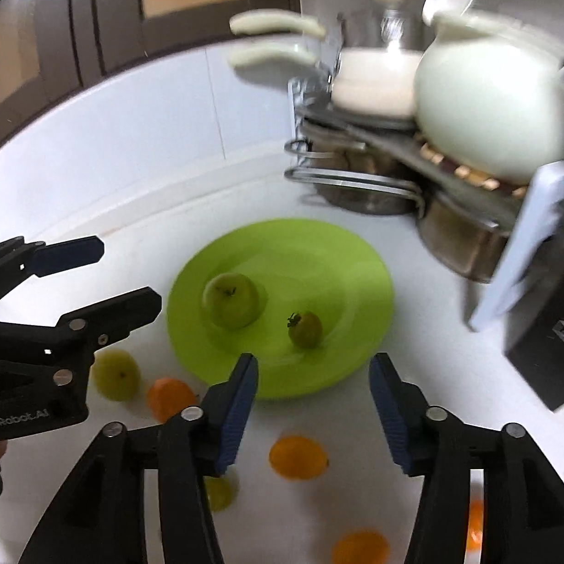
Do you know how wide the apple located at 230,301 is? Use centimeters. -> 4.7
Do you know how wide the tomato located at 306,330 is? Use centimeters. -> 2.8
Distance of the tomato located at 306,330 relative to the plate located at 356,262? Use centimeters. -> 10.5
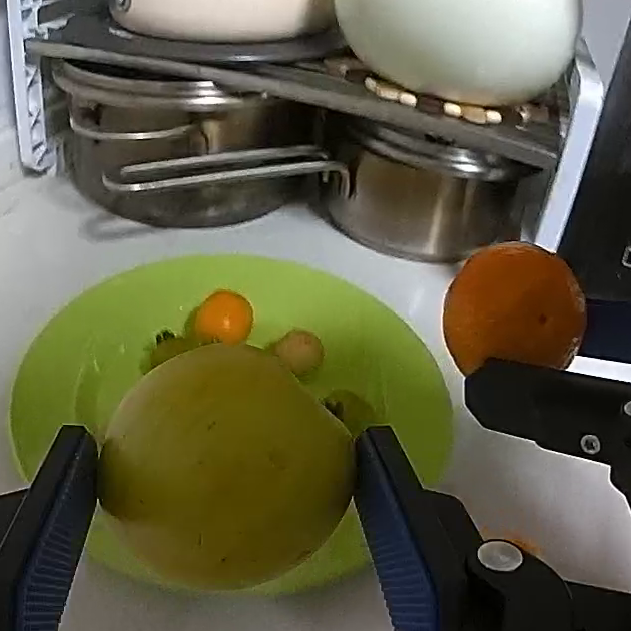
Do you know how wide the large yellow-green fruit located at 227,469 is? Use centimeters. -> 4.5
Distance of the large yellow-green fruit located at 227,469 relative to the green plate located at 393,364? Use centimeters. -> 24.3
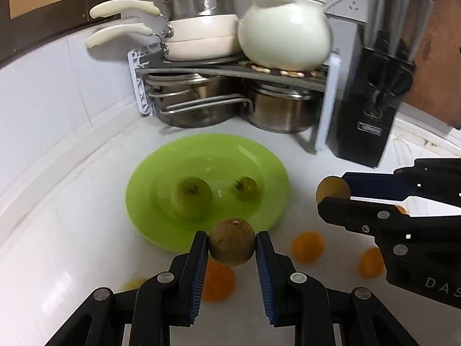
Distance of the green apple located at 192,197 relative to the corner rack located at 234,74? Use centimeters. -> 20.9
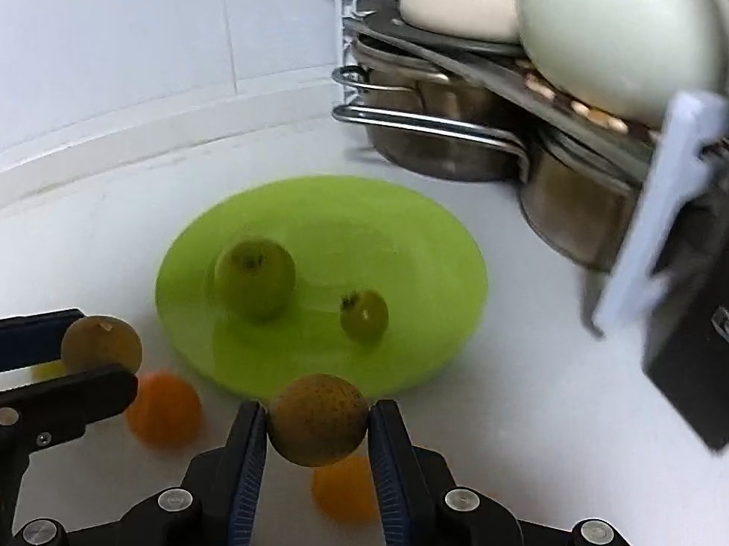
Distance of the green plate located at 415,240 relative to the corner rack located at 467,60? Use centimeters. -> 14.5
